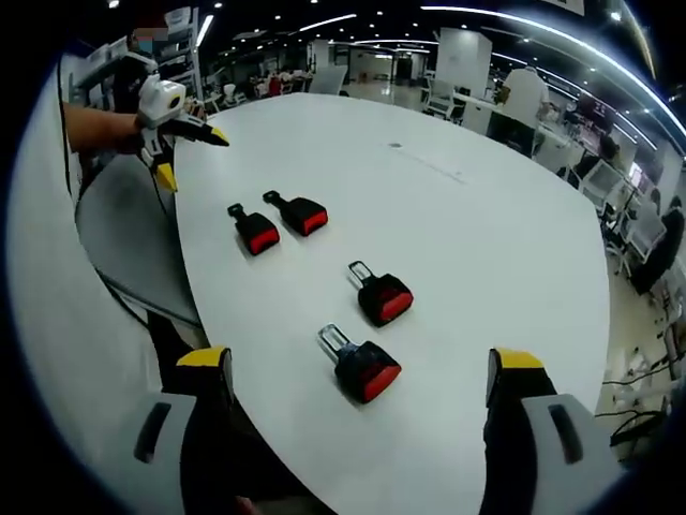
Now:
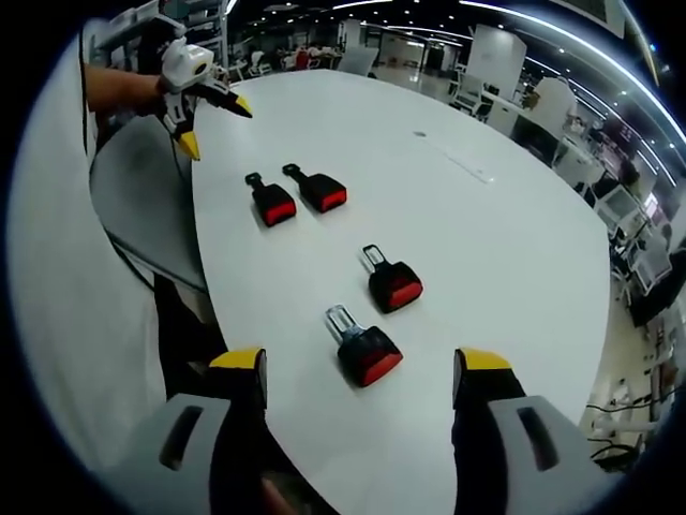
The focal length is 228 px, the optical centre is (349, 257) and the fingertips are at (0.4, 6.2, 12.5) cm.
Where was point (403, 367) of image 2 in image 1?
[403, 379]
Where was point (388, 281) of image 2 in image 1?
[377, 295]
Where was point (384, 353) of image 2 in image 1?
[381, 366]
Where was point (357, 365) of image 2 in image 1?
[355, 382]
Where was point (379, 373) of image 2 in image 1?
[380, 388]
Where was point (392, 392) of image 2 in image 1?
[395, 405]
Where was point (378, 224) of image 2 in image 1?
[361, 240]
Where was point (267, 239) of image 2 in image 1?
[253, 268]
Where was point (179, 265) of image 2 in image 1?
[171, 301]
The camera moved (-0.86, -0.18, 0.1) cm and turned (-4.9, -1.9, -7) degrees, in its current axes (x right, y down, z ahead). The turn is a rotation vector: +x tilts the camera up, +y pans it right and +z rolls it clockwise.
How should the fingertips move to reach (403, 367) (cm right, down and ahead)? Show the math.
In image 1: (403, 379)
Lens distortion: too large to triangulate
Depth ≈ 21.2 cm
Right of the camera ≈ 5.7 cm
Down from the camera ≈ 11.4 cm
Offset = (right, down, depth) - fingertips = (5.7, 11.4, 21.2) - (0.4, 6.2, 12.5) = (5.3, 5.2, 8.7) cm
Between the fingers? no
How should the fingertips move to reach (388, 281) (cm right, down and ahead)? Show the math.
In image 1: (377, 295)
Lens distortion: small
Corrected for the turn = (377, 295) rotated by (4.9, 1.9, 7) degrees = (381, 279)
Shift in x = 381 - 388 = -7 px, too small to triangulate
Depth ≈ 24.6 cm
Right of the camera = (x - centre x) × depth / focal length = (388 - 349) × 24.6 / 228 = 4.2 cm
Down from the camera = (y - centre y) × depth / focal length = (281 - 257) × 24.6 / 228 = 2.6 cm
Offset = (right, down, depth) - fingertips = (4.2, 2.6, 24.6) - (0.4, 6.2, 12.5) = (3.8, -3.6, 12.1) cm
Between the fingers? no
